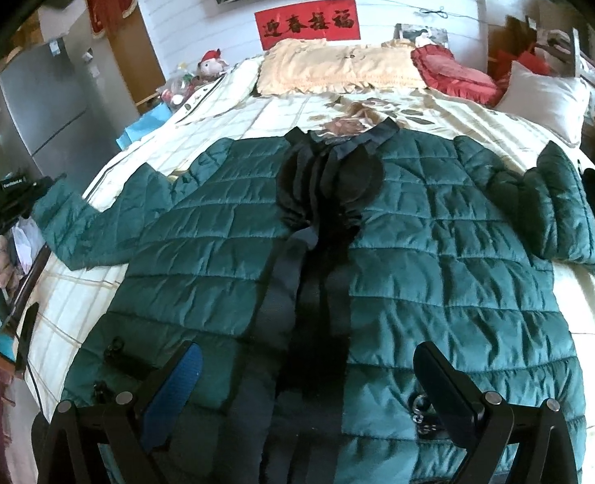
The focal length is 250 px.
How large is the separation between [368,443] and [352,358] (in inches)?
2.08

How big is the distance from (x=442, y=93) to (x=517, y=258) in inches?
32.96

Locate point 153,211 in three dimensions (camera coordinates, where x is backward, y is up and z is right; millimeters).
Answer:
(-288, 45, -188)

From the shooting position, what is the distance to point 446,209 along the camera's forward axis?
0.21 meters

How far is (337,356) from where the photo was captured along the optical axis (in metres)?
0.14

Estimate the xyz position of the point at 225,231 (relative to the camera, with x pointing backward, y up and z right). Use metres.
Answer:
(-0.237, 0.011, -0.070)

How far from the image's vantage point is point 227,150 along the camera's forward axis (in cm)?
35.8

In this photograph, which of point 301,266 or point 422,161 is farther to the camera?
point 422,161

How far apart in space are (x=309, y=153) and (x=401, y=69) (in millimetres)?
795

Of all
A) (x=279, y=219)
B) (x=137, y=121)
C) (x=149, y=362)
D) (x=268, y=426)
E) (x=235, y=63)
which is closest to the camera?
(x=268, y=426)

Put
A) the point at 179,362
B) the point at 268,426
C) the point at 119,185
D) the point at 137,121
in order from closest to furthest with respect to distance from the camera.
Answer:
the point at 179,362 → the point at 268,426 → the point at 119,185 → the point at 137,121

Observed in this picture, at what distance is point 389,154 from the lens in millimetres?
289

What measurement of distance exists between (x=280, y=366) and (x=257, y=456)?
61mm

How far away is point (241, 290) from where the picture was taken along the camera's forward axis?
0.18 meters

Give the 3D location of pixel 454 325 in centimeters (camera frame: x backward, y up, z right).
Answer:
(-13.3, -5.1, 10.2)

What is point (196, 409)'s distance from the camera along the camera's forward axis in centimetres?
12.3

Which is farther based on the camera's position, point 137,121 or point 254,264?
point 137,121

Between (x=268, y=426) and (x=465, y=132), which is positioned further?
(x=465, y=132)

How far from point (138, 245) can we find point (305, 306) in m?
0.23

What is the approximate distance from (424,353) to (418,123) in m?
0.46

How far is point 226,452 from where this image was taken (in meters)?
0.10

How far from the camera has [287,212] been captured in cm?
23.8

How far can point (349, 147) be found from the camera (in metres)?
0.30
